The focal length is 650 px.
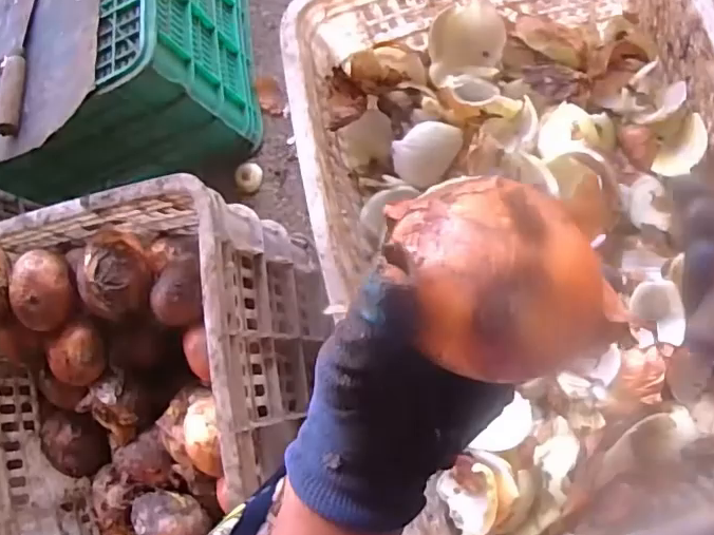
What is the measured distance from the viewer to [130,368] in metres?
0.67

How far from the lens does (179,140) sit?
823mm

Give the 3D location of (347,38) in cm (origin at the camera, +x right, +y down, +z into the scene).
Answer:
(-1.8, -21.8, 60.5)

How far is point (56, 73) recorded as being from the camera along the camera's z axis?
63.9 centimetres

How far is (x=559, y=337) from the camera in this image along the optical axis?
233 millimetres

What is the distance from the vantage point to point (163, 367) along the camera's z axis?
0.67m

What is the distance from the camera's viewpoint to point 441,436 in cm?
28.5

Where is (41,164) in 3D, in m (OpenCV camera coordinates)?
(-0.395, -0.119, 0.722)

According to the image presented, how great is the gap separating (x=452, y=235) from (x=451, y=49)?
42.2 cm

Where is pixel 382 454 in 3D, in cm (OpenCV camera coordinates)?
(0.8, 7.8, 26.8)

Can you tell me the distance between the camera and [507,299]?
0.736ft

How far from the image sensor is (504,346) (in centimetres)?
22.6

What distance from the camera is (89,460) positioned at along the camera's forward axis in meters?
0.69
